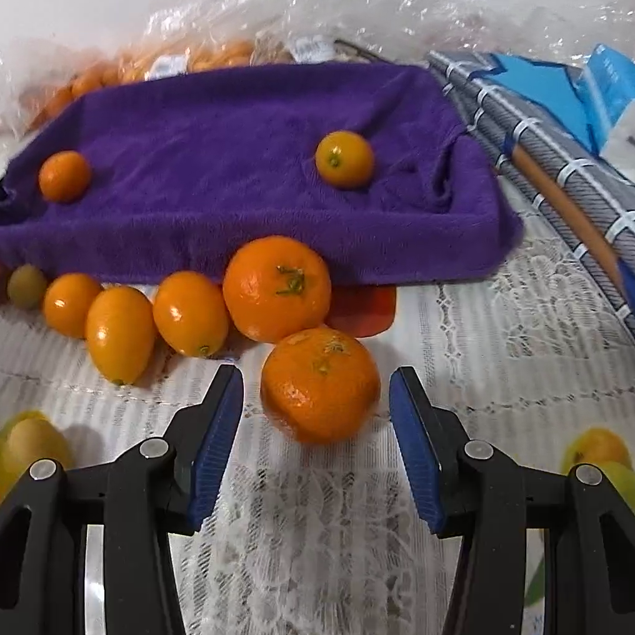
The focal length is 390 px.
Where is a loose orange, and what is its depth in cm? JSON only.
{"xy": [321, 385], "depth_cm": 11.7}
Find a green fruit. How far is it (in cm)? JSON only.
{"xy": [28, 285], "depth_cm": 16.9}
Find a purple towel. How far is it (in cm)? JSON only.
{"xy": [246, 177], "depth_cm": 23.1}
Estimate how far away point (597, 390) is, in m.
0.133
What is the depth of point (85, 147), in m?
0.284
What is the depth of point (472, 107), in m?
0.238
